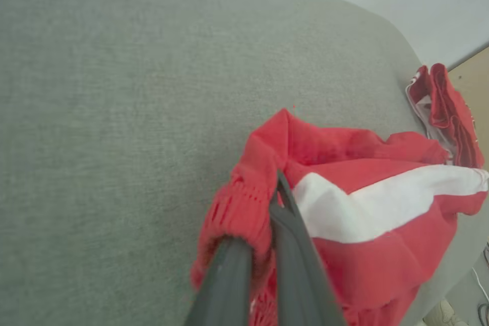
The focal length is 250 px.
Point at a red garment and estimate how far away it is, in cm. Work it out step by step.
Pixel: (441, 109)
Edge pixels: (427, 130), (468, 108)
Span in pixels = √((468 - 427)² + (130 - 108)²) = 47 px
Physical span ≈ 5.9 cm
Depth = focal length × physical span / span in pixels = 250 × 5.9 / 47 = 31.4 cm
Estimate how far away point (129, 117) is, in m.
0.14
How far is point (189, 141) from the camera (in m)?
0.16
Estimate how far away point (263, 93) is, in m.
0.21
